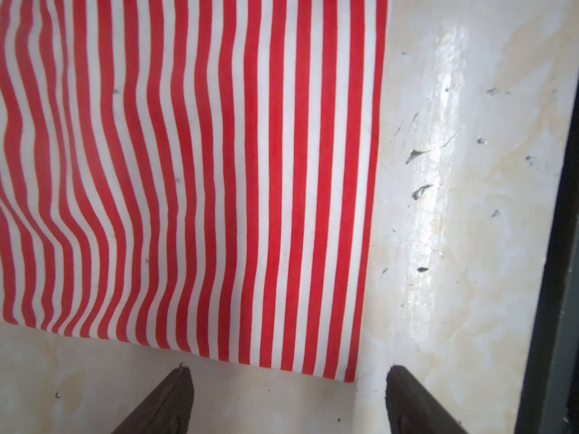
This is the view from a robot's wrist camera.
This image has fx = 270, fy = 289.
Question: My fingers vs the striped fabric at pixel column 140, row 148: how far apart, left to right? Roughly is fine.
Answer: left by 7 cm

Question: Vertical misalignment, gripper frame, to the striped fabric: how much and which way? Roughly is fine.
Answer: up by 6 cm

Question: How far ahead of the fingertips, along the approach axis, is the striped fabric? Roughly is fine.
Answer: approximately 7 cm

